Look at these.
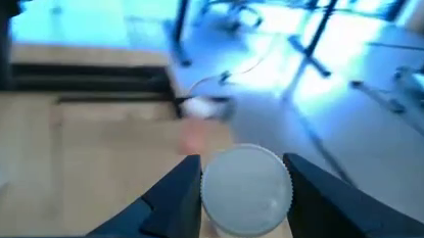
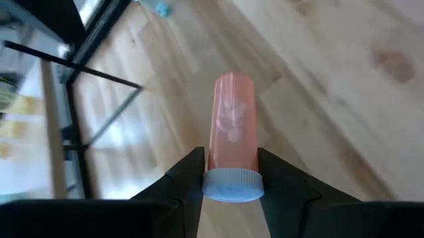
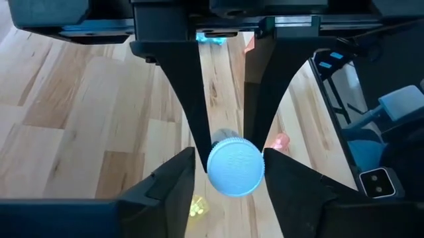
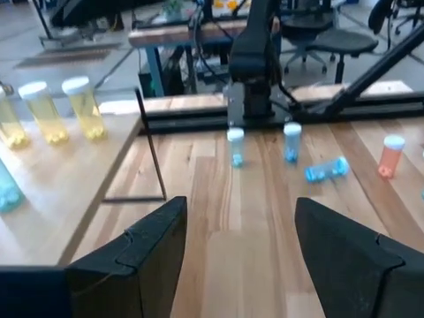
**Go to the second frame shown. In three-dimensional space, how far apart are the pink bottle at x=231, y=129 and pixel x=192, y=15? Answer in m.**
Looks like 0.28m.

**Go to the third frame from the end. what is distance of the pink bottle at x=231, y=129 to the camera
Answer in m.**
That's 0.10m.

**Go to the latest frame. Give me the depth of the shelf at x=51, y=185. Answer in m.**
It's about 0.25m away.

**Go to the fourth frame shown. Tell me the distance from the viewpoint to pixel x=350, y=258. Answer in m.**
Looks like 0.07m.

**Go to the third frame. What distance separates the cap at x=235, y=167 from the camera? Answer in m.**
Depth: 0.10m.

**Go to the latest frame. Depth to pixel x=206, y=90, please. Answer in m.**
Depth: 2.50m.

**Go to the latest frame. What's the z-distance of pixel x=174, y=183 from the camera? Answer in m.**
Its depth is about 0.46m.

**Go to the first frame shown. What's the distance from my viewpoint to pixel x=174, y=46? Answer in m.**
The depth is 2.64m.

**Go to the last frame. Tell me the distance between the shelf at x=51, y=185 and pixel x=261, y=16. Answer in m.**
About 0.41m, straight-line.

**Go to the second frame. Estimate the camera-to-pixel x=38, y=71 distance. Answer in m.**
Around 0.24m.

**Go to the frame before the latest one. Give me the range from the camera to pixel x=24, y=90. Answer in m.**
About 0.23m.

